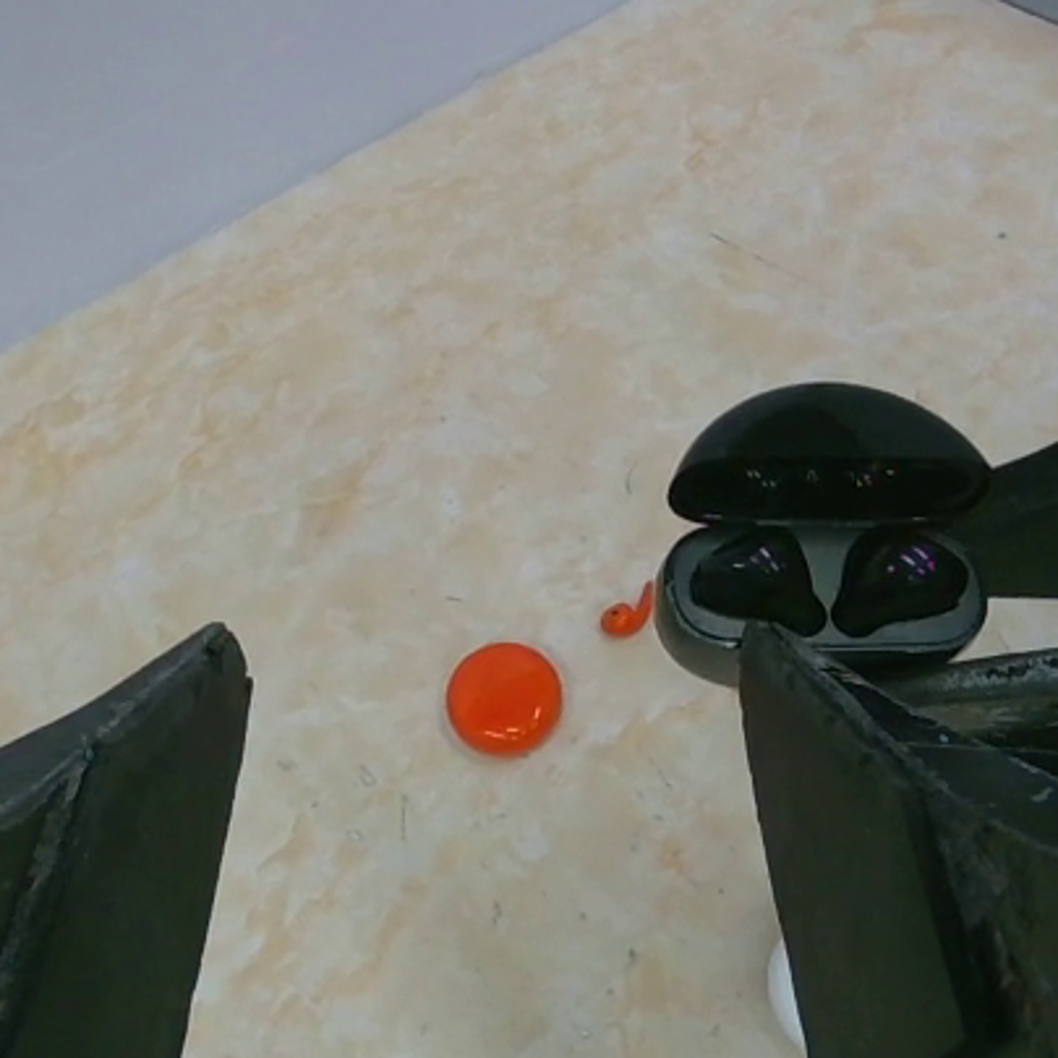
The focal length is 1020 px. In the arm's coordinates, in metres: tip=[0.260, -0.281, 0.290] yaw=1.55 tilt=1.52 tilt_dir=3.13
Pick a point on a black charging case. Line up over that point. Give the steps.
Black charging case: pixel (845, 466)
Where the gripper would land: (637, 1030)
Error right in the image ≈ 0.052 m
Error up in the image ≈ 0.020 m
Image right, in the arm's axes = (cos(yaw), sin(yaw)) = (cos(1.55), sin(1.55)) = (0.021, 1.000)
Image up, in the arm's axes = (-sin(yaw), cos(yaw)) = (-1.000, 0.021)
Move = error right * image right + error up * image up = 0.052 * (0.021, 1.000) + 0.020 * (-1.000, 0.021) = (-0.019, 0.052) m
Goal = tip + move = (0.260, -0.281) + (-0.019, 0.052) = (0.241, -0.229) m
Distance to move = sqrt((-0.019)^2 + 0.052^2) = 0.055 m
Lined up before moving (within 0.02 m)? 0.055 >= 0.02, so no
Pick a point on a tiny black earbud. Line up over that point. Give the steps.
Tiny black earbud: pixel (756, 581)
Where the gripper would land: (637, 1030)
Error right in the image ≈ 0.038 m
Error up in the image ≈ 0.008 m
Image right, in the arm's axes = (cos(yaw), sin(yaw)) = (cos(1.55), sin(1.55)) = (0.021, 1.000)
Image up, in the arm's axes = (-sin(yaw), cos(yaw)) = (-1.000, 0.021)
Move = error right * image right + error up * image up = 0.038 * (0.021, 1.000) + 0.008 * (-1.000, 0.021) = (-0.007, 0.038) m
Goal = tip + move = (0.260, -0.281) + (-0.007, 0.038) = (0.253, -0.243) m
Distance to move = sqrt((-0.007)^2 + 0.038^2) = 0.039 m
Lined up before moving (within 0.02 m)? 0.039 >= 0.02, so no
